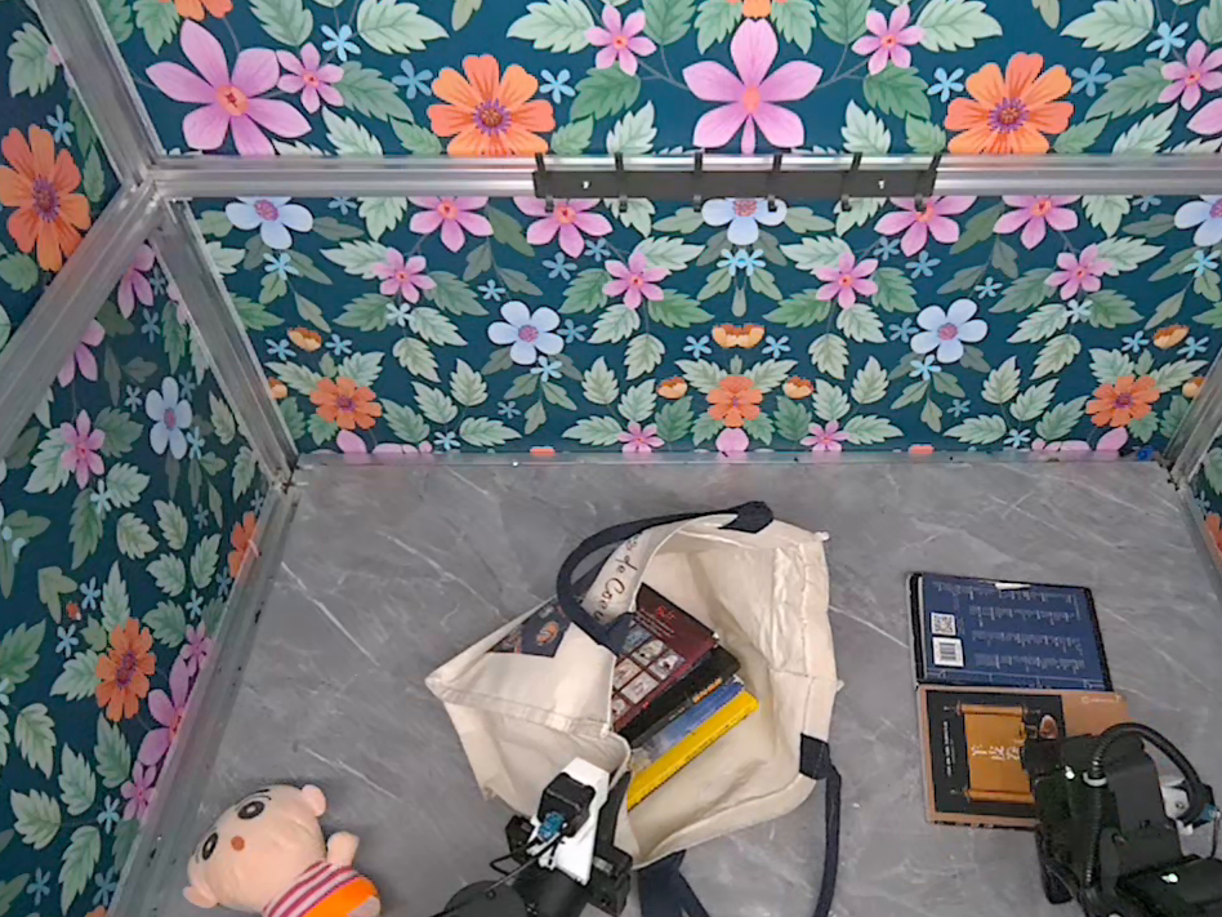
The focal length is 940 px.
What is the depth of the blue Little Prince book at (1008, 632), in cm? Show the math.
Physical span ≈ 20.6 cm
Edge pixels: (914, 628), (1103, 637)
Apparent span = √((1103 - 914)² + (637 - 628)²) = 189 px
Depth = focal length · physical span / apparent span = 940 · 20.6 / 189 = 102.5 cm
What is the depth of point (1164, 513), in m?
1.177
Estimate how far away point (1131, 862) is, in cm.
67.2
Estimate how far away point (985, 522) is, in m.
1.169
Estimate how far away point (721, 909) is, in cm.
86.8
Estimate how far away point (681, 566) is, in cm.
106.5
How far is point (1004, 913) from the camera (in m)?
0.866
